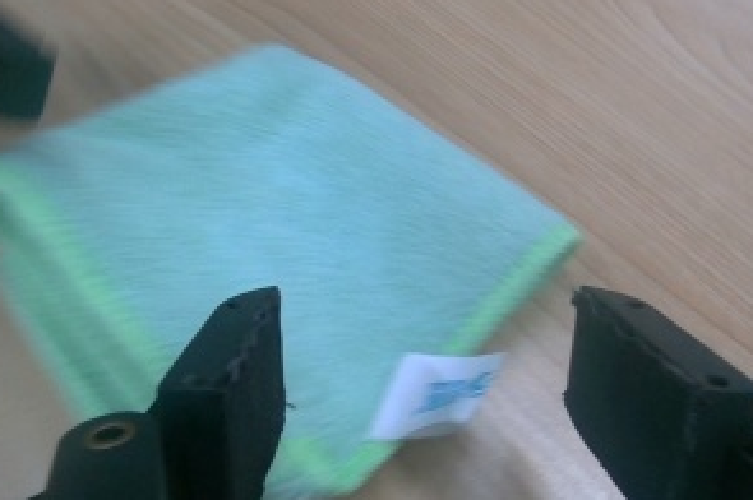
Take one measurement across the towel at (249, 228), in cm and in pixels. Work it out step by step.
True size ≈ 13.7 cm
Edge pixels: (81, 417), (370, 93)
Apparent size = √((370 - 81)² + (417 - 93)²) = 434 px
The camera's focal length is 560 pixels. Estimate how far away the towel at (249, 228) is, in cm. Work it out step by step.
Distance = focal length · true size / apparent size = 560 · 13.7 / 434 = 17.7 cm
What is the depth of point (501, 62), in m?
0.209
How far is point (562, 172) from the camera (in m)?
0.181
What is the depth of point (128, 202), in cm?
18.3
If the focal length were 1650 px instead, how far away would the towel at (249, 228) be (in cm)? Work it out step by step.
Distance = focal length · true size / apparent size = 1650 · 13.7 / 434 = 52.1 cm
